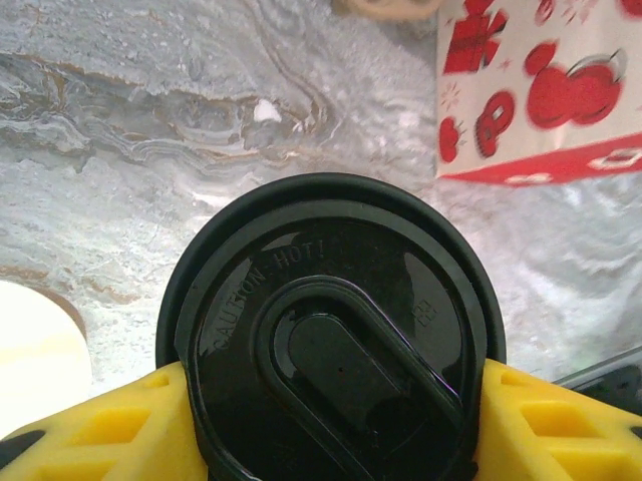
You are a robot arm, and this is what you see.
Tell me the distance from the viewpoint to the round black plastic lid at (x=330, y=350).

84 millimetres

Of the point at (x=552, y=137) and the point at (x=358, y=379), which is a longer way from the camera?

The point at (x=552, y=137)

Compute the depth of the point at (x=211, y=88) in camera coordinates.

284 millimetres

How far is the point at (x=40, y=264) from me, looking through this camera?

239 millimetres

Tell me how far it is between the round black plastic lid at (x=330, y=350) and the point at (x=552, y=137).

249 millimetres

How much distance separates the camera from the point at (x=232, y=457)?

83 millimetres

